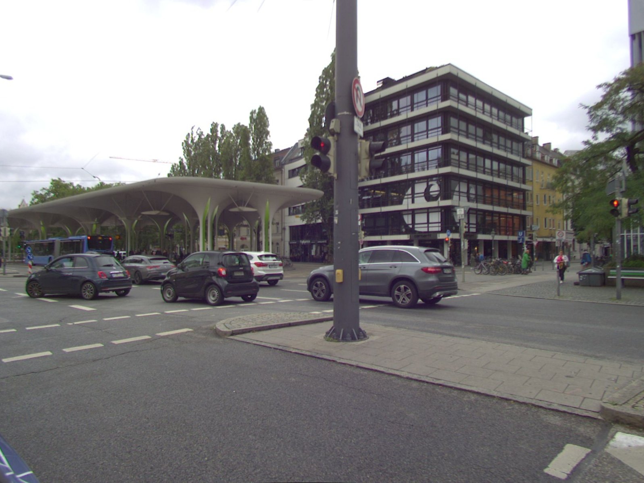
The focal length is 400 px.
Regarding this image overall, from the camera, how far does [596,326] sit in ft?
27.1

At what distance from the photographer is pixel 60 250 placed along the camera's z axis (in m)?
39.9

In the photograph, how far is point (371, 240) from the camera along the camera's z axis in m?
52.3

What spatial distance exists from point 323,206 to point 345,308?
131ft

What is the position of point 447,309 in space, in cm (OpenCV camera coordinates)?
(329, 174, 1066)

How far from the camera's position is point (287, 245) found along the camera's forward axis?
6833cm

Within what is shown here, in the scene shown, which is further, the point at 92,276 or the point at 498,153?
the point at 498,153

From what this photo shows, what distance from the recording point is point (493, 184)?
51024 mm

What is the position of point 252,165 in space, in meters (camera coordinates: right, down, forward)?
(-11.46, -12.21, 65.90)

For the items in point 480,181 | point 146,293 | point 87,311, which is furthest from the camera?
point 480,181

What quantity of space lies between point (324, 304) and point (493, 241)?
4383 centimetres

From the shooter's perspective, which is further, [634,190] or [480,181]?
[480,181]

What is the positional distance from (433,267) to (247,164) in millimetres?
58509

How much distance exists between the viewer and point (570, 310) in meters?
10.8

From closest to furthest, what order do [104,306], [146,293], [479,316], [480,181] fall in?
[479,316]
[104,306]
[146,293]
[480,181]

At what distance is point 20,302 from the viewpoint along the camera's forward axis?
12.7 meters

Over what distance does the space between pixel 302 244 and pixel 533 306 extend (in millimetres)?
54030

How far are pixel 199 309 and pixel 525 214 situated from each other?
56311 mm

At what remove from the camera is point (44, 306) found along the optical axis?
11.6m

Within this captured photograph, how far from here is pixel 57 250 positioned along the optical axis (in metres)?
40.2

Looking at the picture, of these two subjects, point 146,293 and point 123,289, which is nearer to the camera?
point 123,289

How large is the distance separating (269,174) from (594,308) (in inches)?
2300

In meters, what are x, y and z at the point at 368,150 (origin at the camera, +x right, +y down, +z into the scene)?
(0.74, -1.42, 6.47)
